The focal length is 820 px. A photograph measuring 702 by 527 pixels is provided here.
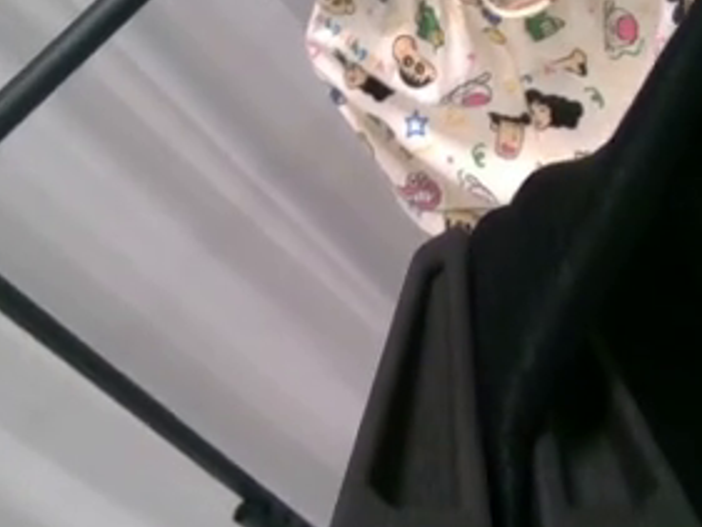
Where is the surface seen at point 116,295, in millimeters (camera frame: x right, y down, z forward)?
(-391, 57, 1390)

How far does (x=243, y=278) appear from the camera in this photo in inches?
57.78

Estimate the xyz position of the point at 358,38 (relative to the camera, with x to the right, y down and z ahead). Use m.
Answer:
(0.009, -0.206, 0.750)

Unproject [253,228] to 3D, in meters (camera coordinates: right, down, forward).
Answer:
(-0.168, -0.059, 1.453)

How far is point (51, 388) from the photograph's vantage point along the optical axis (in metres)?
1.382

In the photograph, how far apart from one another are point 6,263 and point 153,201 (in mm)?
246

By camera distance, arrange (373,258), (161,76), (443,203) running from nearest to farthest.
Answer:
(443,203) → (161,76) → (373,258)

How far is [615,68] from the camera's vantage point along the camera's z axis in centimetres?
70.9

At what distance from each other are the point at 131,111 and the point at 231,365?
48.6 centimetres

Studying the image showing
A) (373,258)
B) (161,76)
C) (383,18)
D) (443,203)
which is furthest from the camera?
(373,258)

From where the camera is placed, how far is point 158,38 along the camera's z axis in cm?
130.4

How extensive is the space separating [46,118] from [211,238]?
32.6cm

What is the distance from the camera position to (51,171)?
1.299 metres

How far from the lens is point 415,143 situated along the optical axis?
0.803 metres

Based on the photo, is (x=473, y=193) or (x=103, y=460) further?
(x=103, y=460)

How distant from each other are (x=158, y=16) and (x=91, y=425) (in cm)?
69.9

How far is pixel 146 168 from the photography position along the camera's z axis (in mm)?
1356

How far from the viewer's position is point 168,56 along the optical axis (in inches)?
51.83

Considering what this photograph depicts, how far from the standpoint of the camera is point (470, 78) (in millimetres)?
727

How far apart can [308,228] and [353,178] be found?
123mm

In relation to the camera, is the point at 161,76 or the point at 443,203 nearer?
the point at 443,203

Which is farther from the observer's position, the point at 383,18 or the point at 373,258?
the point at 373,258

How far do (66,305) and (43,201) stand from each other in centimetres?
17.6
